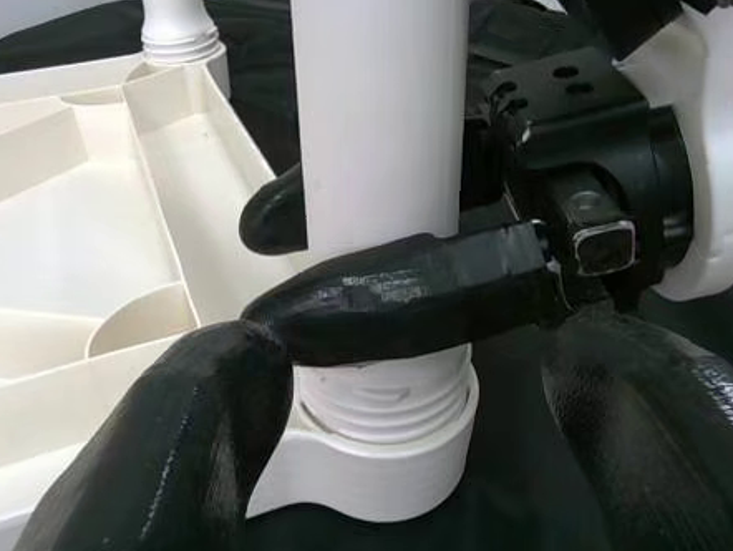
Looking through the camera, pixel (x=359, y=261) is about 12 cm away.
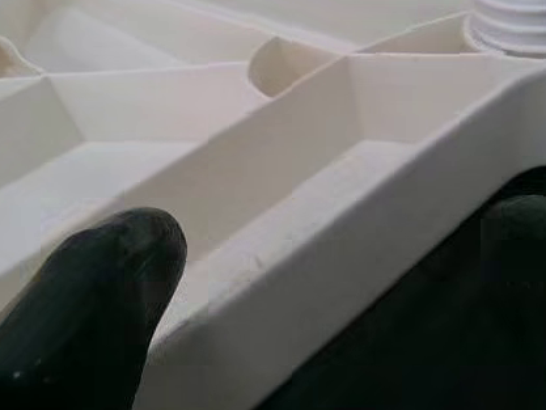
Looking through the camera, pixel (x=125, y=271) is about 8 cm away.
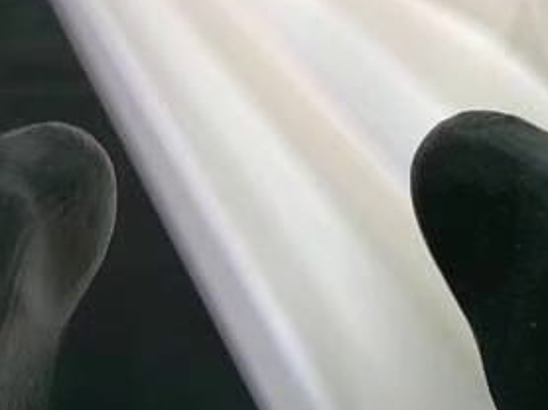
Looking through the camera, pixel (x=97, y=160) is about 10 cm away.
